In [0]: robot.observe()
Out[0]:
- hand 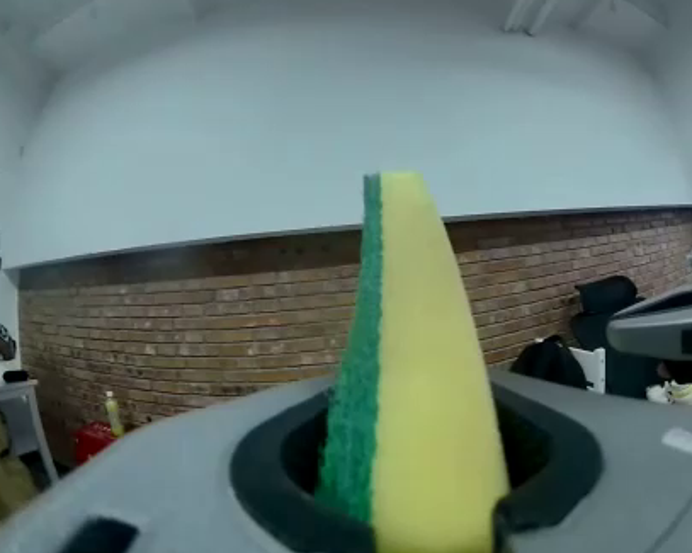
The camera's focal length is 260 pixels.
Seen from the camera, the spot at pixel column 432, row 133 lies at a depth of 99.7 centimetres.
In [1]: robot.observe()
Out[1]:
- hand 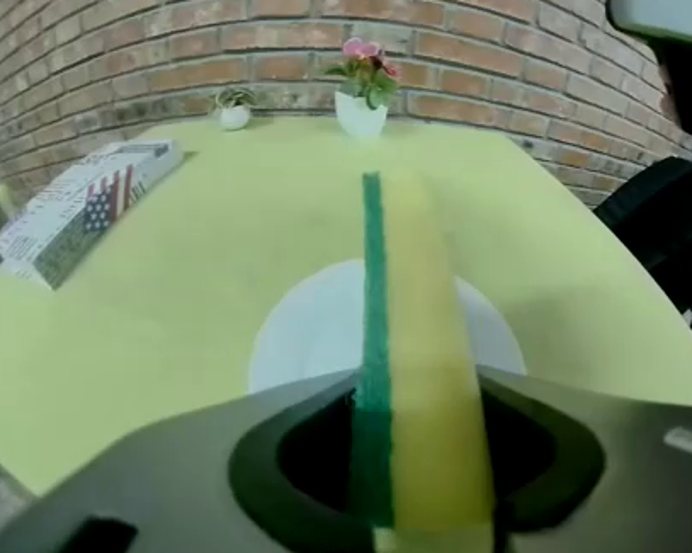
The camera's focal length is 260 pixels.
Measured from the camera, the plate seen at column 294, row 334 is 15.2 centimetres away.
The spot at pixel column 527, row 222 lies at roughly 23.5 centimetres from the camera.
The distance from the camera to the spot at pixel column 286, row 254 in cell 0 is 115.6 centimetres.
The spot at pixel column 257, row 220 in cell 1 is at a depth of 24.8 centimetres.
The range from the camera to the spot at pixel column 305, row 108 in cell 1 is 46.6 centimetres.
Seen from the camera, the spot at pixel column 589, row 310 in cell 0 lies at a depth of 85.3 centimetres.
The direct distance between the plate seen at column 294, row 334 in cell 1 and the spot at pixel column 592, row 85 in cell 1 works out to 78.3 centimetres.
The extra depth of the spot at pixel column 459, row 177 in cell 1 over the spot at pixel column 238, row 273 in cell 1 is 9.7 centimetres.
